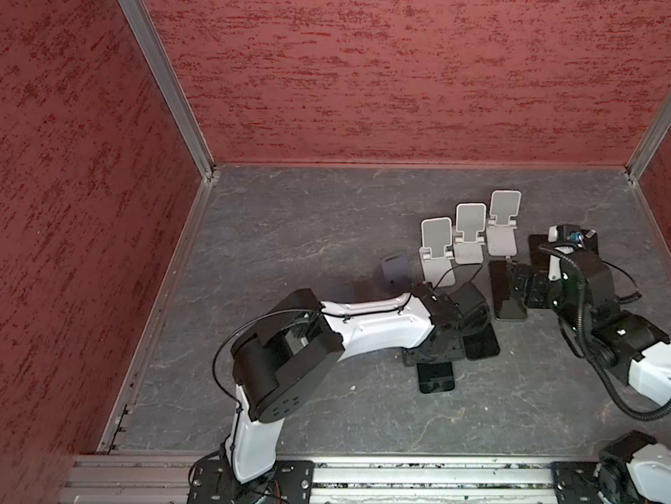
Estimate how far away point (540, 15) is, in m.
0.925
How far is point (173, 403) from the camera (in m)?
0.843
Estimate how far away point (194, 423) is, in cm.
82.7
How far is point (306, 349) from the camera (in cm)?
48.4
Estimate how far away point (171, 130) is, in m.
1.092
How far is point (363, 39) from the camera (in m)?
0.964
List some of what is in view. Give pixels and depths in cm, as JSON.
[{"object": "black phone tilted back", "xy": [476, 349], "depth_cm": 89.1}, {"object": "black phone on left stand", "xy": [497, 292], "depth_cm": 98.0}, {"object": "aluminium front rail", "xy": [117, 484], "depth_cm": 76.5}, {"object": "grey round-base phone stand", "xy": [395, 269], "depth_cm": 95.5}]
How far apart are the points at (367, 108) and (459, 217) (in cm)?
35.6
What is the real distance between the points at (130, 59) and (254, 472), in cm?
82.7
